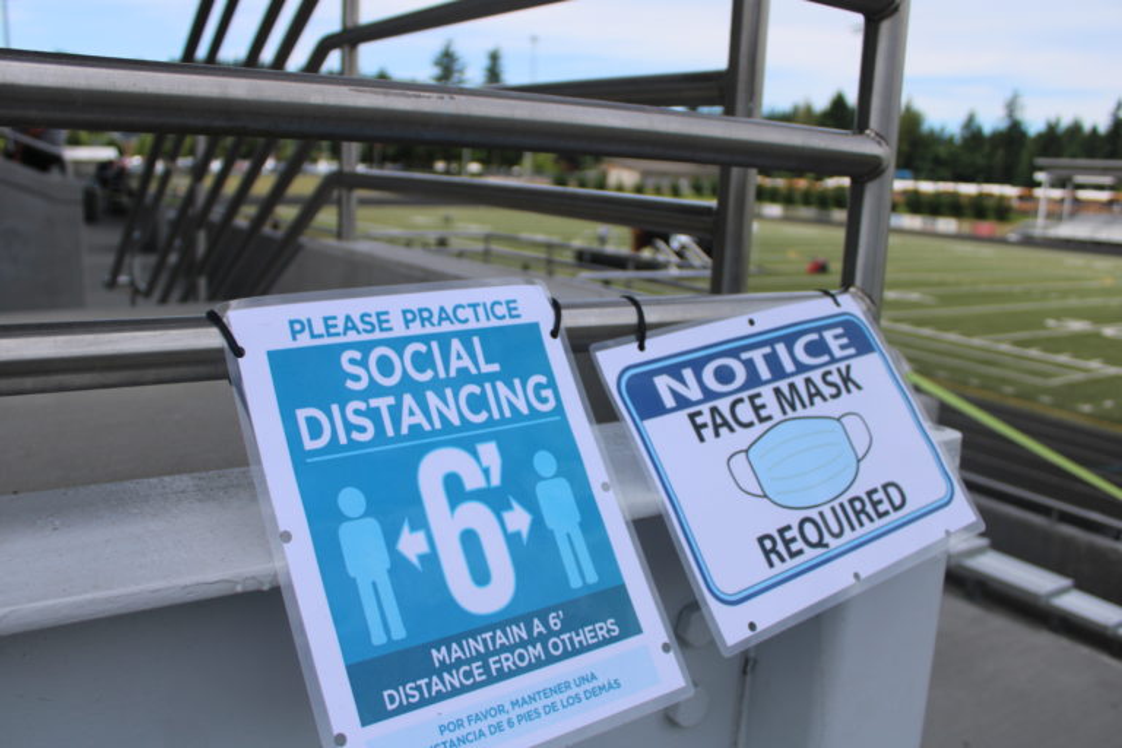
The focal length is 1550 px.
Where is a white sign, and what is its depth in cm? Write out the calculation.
Pixel: (783, 459)
Opposite edges: (666, 333), (886, 567)
Span in the image = √((886 - 666)² + (567 - 333)²) = 321 px
Physical span ≈ 22.9 cm
Depth = focal length × physical span / span in the image = 1550 × 22.9 / 321 = 110.6 cm
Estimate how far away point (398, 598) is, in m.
0.914
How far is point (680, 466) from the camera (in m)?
1.062
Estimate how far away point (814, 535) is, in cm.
109.4
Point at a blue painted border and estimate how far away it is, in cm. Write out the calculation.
Pixel: (830, 552)
Opposite edges: (631, 421), (947, 503)
Span in the image = √((947 - 631)² + (503 - 421)²) = 326 px
Physical span ≈ 22.1 cm
Depth = focal length × physical span / span in the image = 1550 × 22.1 / 326 = 105.1 cm
